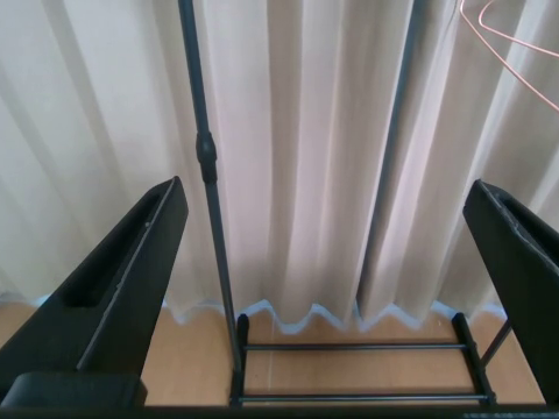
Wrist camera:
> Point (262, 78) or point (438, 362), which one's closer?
point (262, 78)
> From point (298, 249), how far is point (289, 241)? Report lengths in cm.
roughly 5.2 centimetres
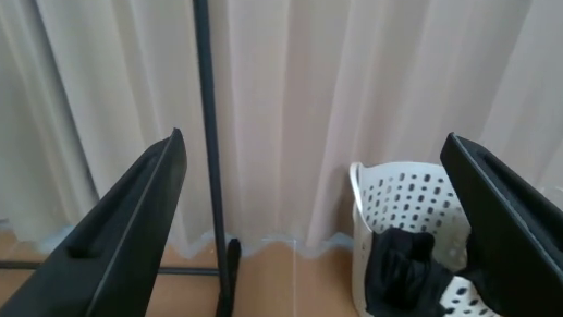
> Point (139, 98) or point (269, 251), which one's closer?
point (139, 98)
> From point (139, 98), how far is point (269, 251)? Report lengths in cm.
roughly 57.4 centimetres
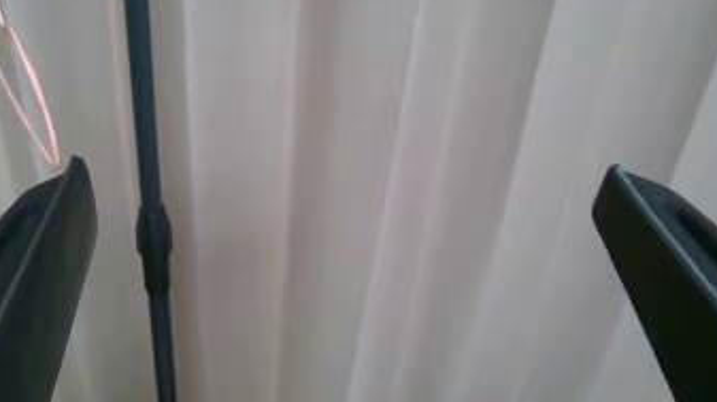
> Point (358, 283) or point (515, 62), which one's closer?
point (515, 62)
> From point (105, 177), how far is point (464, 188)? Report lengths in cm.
roughly 45.6 centimetres
